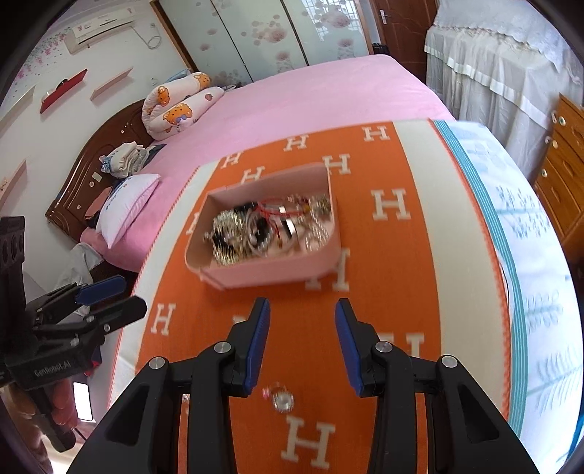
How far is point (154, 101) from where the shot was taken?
1.208m

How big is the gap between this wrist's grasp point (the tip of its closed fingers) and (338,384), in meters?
0.092

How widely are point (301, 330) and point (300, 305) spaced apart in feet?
0.088

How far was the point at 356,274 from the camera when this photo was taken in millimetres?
219

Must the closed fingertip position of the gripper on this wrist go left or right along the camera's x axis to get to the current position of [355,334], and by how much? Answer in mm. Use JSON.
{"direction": "right", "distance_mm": 22}

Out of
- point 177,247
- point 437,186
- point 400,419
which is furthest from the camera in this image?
point 177,247

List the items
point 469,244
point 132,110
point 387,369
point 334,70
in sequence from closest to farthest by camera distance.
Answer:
1. point 387,369
2. point 469,244
3. point 334,70
4. point 132,110

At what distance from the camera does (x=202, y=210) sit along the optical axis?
284 mm

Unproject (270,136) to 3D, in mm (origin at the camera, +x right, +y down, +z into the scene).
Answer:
(-111, -412, 733)

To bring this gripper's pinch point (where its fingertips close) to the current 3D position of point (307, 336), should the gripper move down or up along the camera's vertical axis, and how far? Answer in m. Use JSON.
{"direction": "down", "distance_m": 0.043}

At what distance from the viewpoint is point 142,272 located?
1.117 feet

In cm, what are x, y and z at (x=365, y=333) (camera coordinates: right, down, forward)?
(2.7, 3.5, 8.8)

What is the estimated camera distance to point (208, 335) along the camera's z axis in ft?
0.759

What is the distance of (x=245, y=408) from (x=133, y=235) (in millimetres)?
869

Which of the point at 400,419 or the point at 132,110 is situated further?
the point at 132,110

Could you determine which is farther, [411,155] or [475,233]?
[411,155]

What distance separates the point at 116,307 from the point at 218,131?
1129 millimetres

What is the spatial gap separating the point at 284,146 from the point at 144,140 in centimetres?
187.7

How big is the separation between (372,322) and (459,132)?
14.26 inches

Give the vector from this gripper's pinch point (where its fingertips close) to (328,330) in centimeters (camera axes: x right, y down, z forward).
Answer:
(2.4, 3.6, 6.8)

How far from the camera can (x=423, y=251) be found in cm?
20.6

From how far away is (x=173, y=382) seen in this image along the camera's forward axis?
0.204 ft

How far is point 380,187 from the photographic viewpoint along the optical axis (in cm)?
26.9

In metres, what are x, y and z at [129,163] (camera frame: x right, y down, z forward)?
(-1.215, -0.615, 1.150)

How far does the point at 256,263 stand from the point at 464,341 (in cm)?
20.7

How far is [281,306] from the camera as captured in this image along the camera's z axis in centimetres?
22.5
